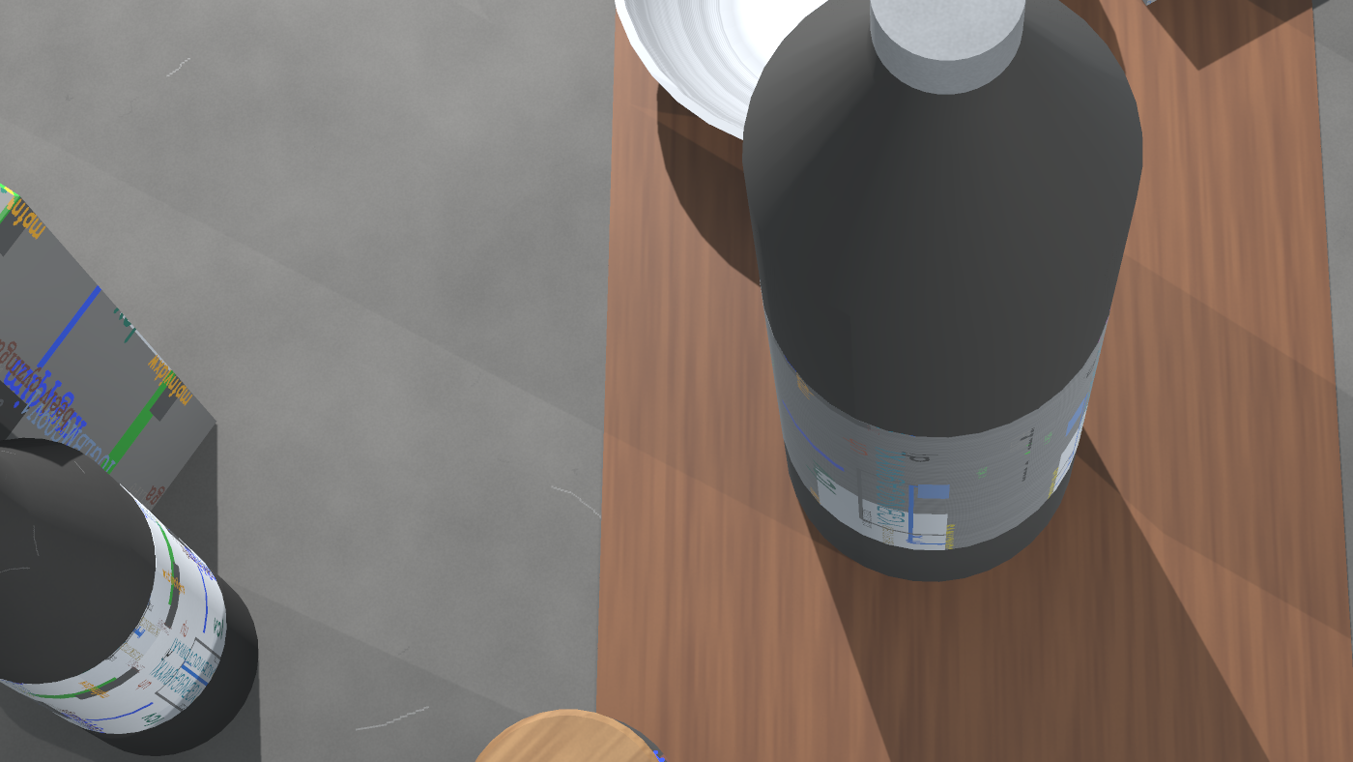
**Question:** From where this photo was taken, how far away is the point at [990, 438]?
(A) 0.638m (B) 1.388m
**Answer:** (A) 0.638m

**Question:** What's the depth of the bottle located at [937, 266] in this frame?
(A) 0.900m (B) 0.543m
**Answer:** (B) 0.543m

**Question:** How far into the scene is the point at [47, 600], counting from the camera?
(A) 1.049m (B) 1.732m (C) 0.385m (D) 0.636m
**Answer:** (D) 0.636m

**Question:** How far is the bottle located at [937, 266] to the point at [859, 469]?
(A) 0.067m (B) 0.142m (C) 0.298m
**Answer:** (B) 0.142m

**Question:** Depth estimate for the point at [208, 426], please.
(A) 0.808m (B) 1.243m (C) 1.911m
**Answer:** (A) 0.808m

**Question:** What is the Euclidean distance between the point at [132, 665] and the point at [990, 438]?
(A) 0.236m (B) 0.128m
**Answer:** (A) 0.236m

